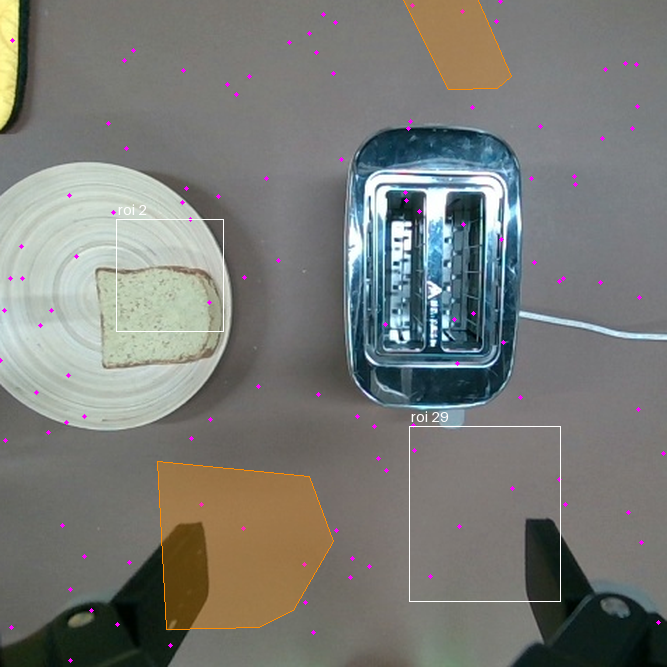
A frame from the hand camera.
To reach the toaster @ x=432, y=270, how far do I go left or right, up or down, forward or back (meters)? 0.041m to the right, 0.078m up, 0.325m forward
